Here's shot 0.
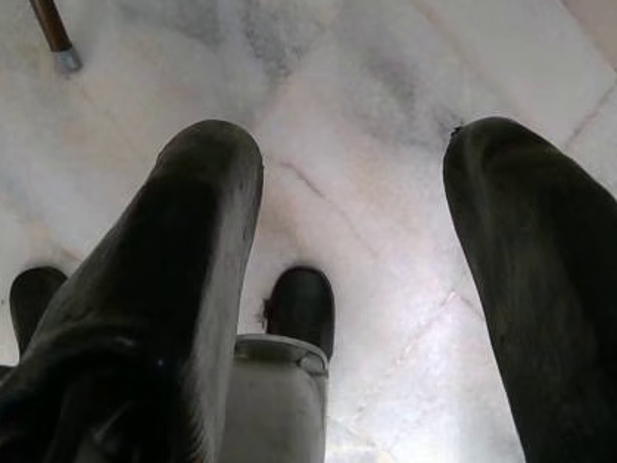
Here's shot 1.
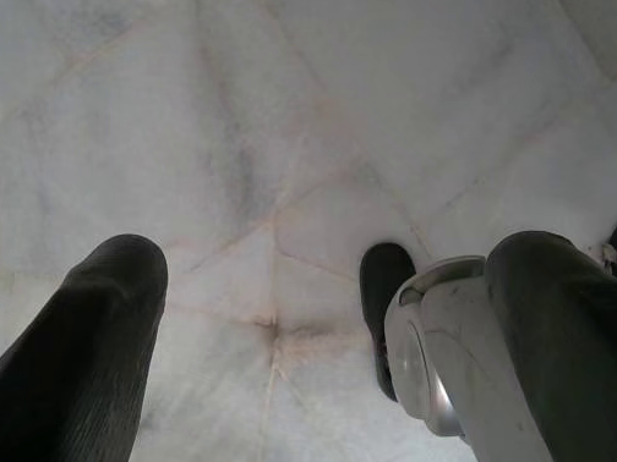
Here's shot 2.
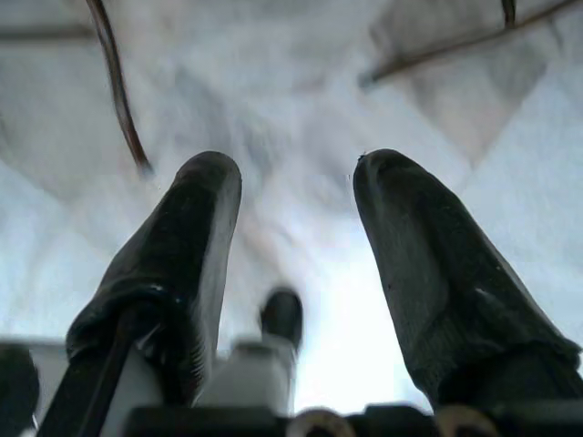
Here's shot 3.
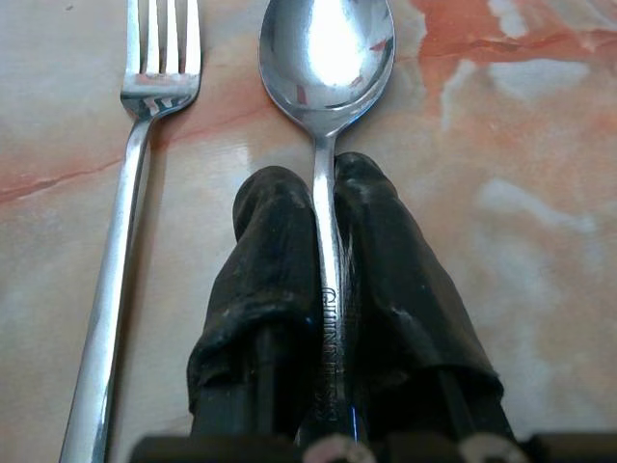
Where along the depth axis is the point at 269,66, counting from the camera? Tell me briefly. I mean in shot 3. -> Approximately 12.4 centimetres.
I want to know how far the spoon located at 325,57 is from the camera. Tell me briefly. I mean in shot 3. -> About 12.0 centimetres from the camera.
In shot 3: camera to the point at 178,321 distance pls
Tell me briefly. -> I'd estimate 8.7 centimetres.
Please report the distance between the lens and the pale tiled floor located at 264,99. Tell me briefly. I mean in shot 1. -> The camera is 60.8 centimetres from the pale tiled floor located at 264,99.
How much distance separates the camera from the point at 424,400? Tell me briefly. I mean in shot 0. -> Its depth is about 64.8 centimetres.
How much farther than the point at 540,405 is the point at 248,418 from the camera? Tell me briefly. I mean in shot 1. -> About 53.9 centimetres further away.
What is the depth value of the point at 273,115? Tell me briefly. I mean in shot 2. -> Estimated at 69.2 centimetres.
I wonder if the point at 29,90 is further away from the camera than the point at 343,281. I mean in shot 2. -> Yes
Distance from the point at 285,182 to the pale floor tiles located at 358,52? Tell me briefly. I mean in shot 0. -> That's roughly 16.4 centimetres.
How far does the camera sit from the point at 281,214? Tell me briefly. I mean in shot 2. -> Maybe 66.4 centimetres.
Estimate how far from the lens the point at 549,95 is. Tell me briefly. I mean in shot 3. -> It's roughly 12.7 centimetres from the lens.
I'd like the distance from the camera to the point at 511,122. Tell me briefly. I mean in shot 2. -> Approximately 69.4 centimetres.
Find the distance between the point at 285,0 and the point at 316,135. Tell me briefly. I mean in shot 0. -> Somewhere around 15.2 centimetres.
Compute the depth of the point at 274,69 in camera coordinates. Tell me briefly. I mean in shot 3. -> Looks like 12.4 centimetres.
